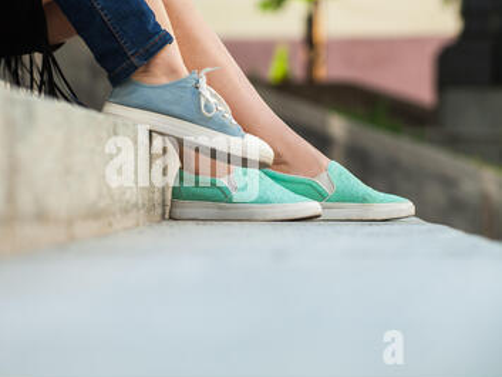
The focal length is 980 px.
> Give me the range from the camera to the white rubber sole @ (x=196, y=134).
1.47 m.
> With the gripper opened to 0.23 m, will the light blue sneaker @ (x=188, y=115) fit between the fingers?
Yes.
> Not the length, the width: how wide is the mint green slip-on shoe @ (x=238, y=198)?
0.08 m.
